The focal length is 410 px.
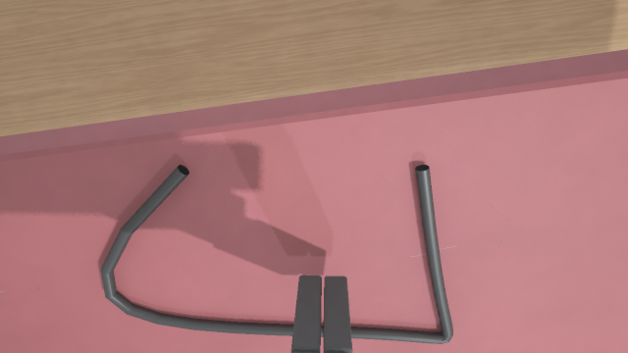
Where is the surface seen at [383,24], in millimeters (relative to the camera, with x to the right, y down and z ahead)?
(156, -343, 930)

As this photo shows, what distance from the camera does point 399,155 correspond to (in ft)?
0.51

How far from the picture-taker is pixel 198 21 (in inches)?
36.98

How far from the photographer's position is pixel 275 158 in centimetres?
15.7

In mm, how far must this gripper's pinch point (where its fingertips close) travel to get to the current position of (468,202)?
68

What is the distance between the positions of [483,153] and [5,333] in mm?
240

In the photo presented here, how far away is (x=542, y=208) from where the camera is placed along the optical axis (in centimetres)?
16.3

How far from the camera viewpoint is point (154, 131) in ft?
0.52

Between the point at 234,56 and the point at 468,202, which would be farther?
the point at 234,56

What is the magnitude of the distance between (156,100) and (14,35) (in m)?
0.34

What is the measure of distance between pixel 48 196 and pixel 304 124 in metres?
0.11

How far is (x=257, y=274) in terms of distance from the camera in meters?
0.18

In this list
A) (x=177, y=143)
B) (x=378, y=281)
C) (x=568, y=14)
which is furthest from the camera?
(x=568, y=14)

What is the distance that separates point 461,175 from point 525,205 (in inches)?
1.18

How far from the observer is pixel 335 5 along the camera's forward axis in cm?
91.5

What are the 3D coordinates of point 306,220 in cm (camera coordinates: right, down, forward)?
(-0.3, 1.8, 16.9)

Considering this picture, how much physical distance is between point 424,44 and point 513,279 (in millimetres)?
858

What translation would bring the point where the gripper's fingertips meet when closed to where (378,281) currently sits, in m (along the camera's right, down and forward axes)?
(0.025, 0.000, 0.014)

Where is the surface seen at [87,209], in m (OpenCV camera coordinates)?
(-0.093, 0.014, 0.170)

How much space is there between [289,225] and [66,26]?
1.03 meters

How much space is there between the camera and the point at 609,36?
36.51 inches

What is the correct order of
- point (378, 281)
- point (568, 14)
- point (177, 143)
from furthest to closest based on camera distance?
point (568, 14), point (378, 281), point (177, 143)

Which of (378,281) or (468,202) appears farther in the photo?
(378,281)

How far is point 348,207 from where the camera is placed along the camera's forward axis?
0.17m

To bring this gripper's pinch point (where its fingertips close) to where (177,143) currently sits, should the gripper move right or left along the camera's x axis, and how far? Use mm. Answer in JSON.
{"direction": "left", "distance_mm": 55}

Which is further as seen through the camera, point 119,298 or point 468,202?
point 119,298
